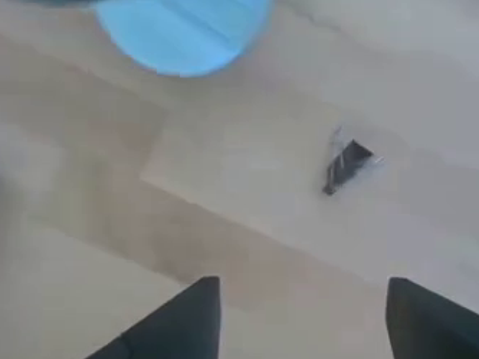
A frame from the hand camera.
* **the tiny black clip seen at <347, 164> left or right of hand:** right
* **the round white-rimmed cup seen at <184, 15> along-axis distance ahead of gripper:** 0.219 m
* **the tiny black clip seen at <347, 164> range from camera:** 0.299 m
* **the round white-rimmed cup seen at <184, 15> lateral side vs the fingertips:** left
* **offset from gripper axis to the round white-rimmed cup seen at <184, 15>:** 0.064 m left / 0.074 m up
